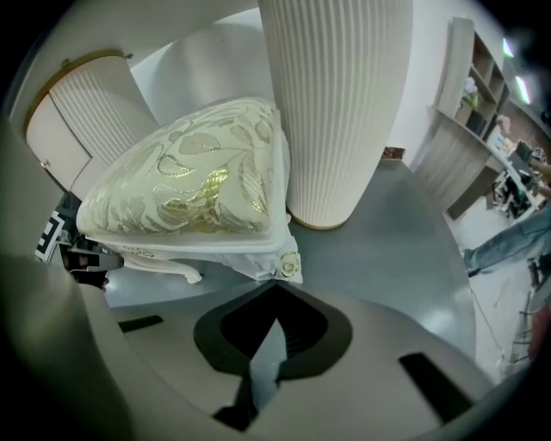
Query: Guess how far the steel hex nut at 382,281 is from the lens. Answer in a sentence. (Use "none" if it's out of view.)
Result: none
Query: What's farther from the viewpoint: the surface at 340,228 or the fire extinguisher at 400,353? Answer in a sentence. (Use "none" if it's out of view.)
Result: none
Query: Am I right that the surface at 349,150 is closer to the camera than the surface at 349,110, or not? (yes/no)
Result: No.
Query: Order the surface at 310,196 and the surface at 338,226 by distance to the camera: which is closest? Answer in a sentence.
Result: Of the two, the surface at 310,196 and the surface at 338,226, the one nearest the camera is the surface at 310,196.
